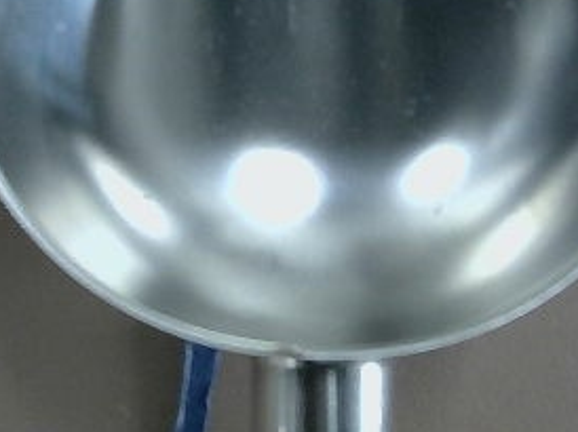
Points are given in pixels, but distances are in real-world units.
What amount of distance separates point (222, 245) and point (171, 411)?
0.07 meters

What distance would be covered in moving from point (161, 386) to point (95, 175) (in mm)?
68

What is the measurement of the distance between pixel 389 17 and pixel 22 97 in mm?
51

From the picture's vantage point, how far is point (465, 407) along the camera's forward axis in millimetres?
186

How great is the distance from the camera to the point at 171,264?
0.410ft

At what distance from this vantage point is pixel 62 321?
182mm

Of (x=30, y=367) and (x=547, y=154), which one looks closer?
(x=547, y=154)

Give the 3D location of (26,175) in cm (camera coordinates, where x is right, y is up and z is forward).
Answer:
(-3.3, 0.5, 12.3)

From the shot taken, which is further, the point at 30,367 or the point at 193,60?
the point at 30,367

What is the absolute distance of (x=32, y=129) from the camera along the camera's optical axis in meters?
0.12

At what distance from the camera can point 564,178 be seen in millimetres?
133

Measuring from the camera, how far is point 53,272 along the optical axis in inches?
7.17

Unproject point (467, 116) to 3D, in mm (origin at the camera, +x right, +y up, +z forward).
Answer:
(24, 13, 135)

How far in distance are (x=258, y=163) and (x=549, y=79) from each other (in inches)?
1.63

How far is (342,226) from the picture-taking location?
129mm

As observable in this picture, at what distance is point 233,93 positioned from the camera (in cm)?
13.3

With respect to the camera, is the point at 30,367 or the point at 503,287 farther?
the point at 30,367

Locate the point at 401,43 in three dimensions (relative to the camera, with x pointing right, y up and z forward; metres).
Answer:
(0.015, 0.024, 0.136)

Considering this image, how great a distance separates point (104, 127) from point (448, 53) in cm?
4.8

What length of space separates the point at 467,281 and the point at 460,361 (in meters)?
0.06

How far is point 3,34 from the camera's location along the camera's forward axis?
122 mm
